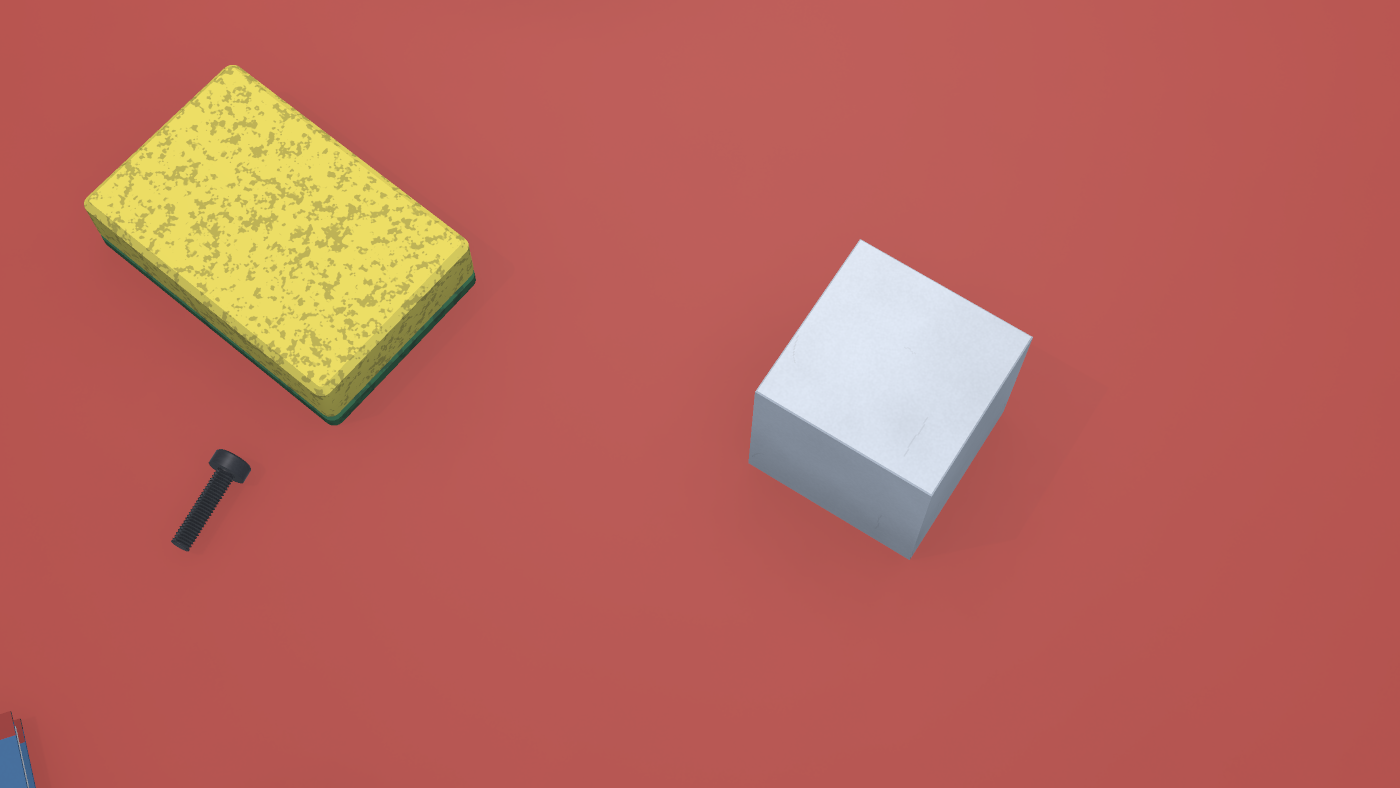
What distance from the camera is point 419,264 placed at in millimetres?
577

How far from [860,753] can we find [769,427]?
0.093 metres

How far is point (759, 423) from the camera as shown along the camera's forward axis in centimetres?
54.9

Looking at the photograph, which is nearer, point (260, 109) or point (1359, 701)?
point (1359, 701)

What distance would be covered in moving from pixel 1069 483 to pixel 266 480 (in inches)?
9.15

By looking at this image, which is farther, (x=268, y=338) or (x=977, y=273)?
(x=977, y=273)

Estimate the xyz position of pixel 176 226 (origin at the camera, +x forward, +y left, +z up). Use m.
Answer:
(0.581, 0.152, 0.049)

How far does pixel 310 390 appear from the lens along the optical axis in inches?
22.18

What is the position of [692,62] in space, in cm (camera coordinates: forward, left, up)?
(63.4, 0.2, 10.5)

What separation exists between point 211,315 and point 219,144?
5.3 cm

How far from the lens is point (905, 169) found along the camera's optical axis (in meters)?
0.620

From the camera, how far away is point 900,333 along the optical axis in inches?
21.19

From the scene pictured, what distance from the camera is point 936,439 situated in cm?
52.6

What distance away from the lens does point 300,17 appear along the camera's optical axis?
2.095 ft

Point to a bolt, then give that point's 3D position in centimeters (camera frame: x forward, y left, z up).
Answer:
[211, 495], at (56.7, 13.9, -2.9)

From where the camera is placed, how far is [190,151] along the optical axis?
59.0 centimetres

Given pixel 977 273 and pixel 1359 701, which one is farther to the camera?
pixel 977 273

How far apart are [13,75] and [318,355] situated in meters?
0.154
